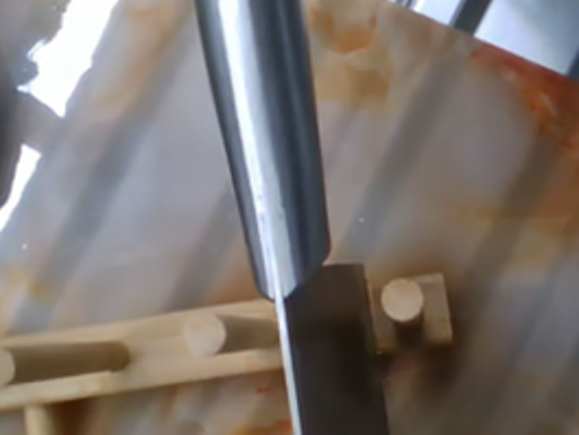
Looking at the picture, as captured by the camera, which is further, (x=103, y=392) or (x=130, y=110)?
(x=130, y=110)

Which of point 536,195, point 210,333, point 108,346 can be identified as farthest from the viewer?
point 536,195

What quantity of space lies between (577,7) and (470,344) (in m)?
0.11

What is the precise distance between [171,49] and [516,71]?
109 millimetres

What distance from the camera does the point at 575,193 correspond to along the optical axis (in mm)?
301

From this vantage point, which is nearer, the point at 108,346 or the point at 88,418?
the point at 108,346

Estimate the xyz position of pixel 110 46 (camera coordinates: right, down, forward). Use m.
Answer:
(-0.056, -0.053, 0.324)

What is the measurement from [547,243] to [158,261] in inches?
4.79

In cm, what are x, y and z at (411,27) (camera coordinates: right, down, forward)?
(3.9, -6.0, 31.4)

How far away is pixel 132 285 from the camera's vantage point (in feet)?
1.03

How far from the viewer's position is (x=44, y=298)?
0.32 m

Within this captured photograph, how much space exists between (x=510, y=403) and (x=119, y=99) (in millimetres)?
155

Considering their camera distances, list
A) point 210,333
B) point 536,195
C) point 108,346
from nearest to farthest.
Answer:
point 210,333 → point 108,346 → point 536,195

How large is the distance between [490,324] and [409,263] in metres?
0.03

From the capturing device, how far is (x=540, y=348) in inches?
11.68

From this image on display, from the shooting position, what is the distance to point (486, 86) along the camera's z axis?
30.9 centimetres

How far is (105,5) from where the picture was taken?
32.6 centimetres

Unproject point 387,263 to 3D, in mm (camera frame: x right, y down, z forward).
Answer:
(31, 14, 306)

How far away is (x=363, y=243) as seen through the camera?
30.8cm

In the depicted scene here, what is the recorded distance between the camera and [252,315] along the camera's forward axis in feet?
0.95

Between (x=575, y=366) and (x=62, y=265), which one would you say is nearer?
(x=575, y=366)

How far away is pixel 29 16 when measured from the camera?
12.93 inches

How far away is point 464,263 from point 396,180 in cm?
3.4
